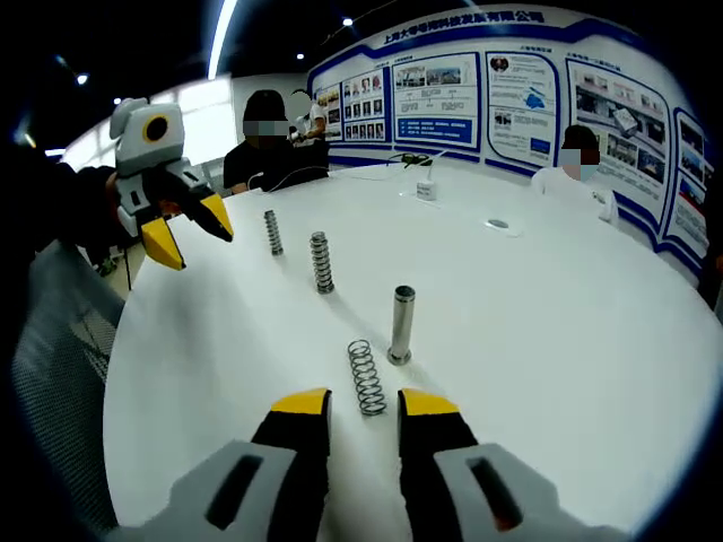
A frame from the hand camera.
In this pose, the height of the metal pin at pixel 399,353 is 0.057 m.
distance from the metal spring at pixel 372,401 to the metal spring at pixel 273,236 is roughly 0.229 m
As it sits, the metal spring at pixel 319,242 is 0.055 m tall.
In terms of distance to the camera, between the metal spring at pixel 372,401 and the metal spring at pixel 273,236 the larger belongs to the metal spring at pixel 273,236.
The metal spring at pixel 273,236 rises 0.052 m from the tabletop.
